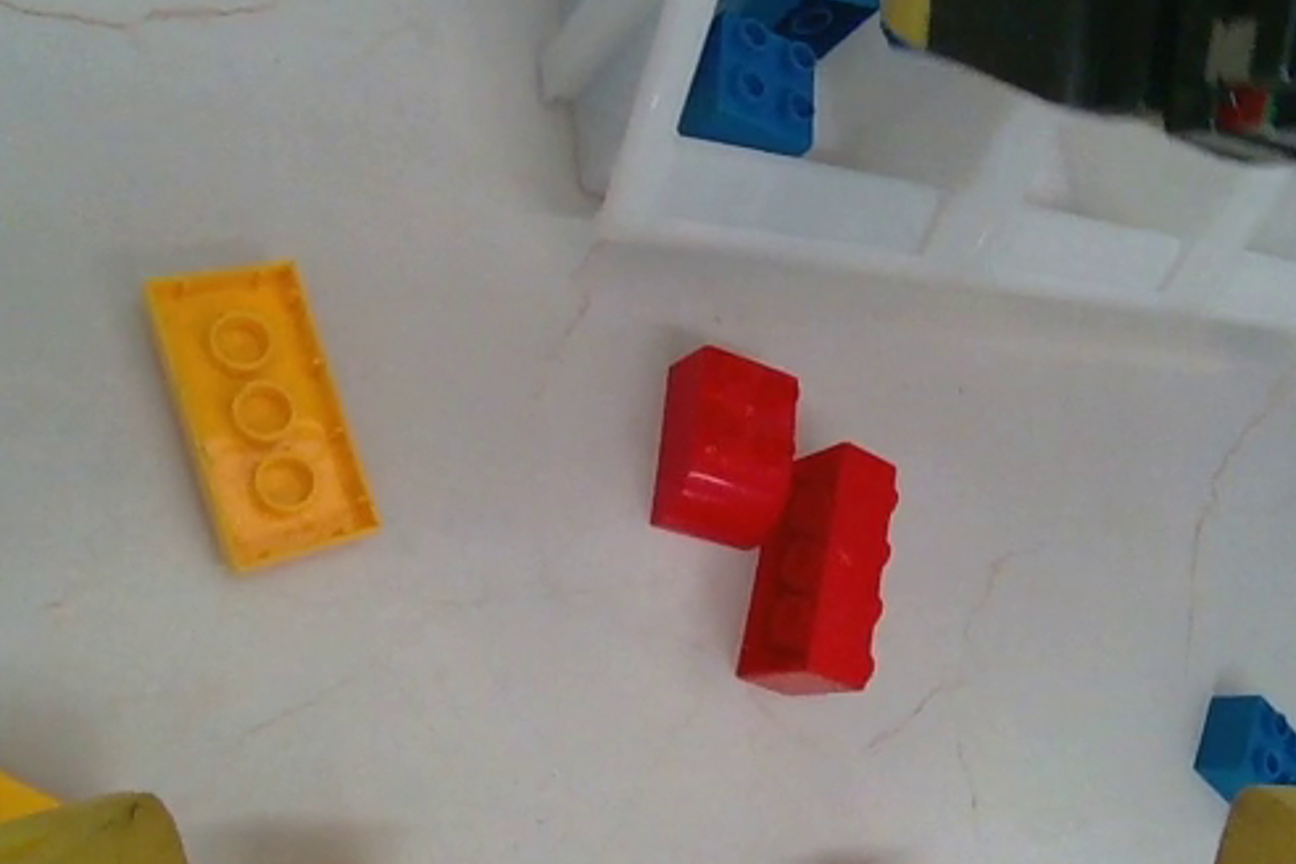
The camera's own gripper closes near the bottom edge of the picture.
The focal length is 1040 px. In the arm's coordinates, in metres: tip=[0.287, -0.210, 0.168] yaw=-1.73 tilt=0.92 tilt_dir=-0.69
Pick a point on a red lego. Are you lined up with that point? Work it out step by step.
Red lego: pixel (728, 420)
Spot straight below the gripper: (300, 816)
Offset right in the image ≈ 0.094 m
Offset up in the image ≈ 0.097 m
Image right, in the arm's axes = (cos(yaw), sin(yaw)) = (cos(-1.73), sin(-1.73)) = (-0.159, -0.987)
Image up, in the arm's axes = (-sin(yaw), cos(yaw)) = (0.987, -0.159)
Move = offset right × image right + offset up × image up = 0.094 × (-0.159, -0.987) + 0.097 × (0.987, -0.159) = (0.081, -0.108) m
Target = tip + move = (0.287, -0.210) + (0.081, -0.108) = (0.368, -0.318) m
Length of the move = √(0.081² + (-0.108)²) = 0.135 m
Lined up (within 0.02 m)? 0.135 ≥ 0.02, so no
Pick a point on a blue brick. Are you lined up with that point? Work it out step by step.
Blue brick: pixel (1249, 744)
Spot straight below the gripper: (300, 816)
Offset right in the image ≈ 0.316 m
Offset up in the image ≈ 0.016 m
Image right, in the arm's axes = (cos(yaw), sin(yaw)) = (cos(-1.73), sin(-1.73)) = (-0.159, -0.987)
Image up, in the arm's axes = (-sin(yaw), cos(yaw)) = (0.987, -0.159)
Move = offset right × image right + offset up × image up = 0.316 × (-0.159, -0.987) + 0.016 × (0.987, -0.159) = (-0.034, -0.314) m
Target = tip + move = (0.287, -0.210) + (-0.034, -0.314) = (0.253, -0.524) m
Length of the move = √((-0.034)² + (-0.314)²) = 0.316 m
Lined up (within 0.02 m)? 0.316 ≥ 0.02, so no
